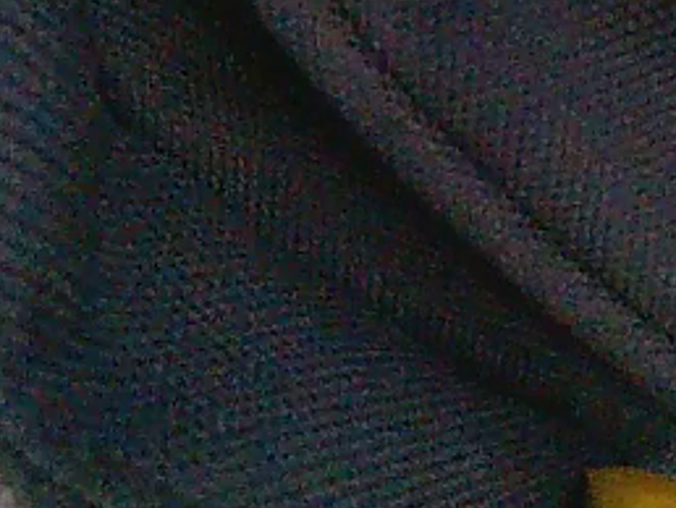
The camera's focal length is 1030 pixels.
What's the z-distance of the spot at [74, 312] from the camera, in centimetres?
6 cm
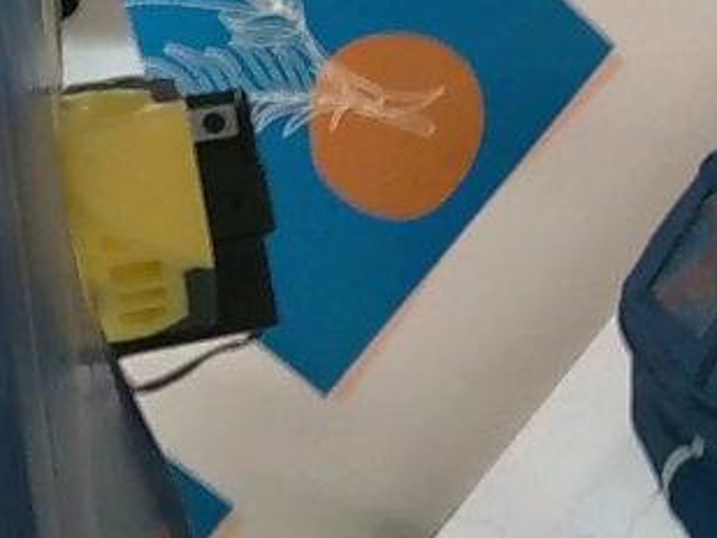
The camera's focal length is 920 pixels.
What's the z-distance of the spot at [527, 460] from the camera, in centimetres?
73 cm
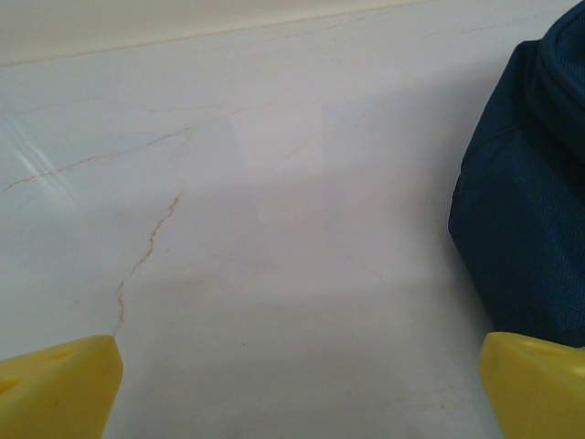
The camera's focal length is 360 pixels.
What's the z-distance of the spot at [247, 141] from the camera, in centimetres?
25 cm
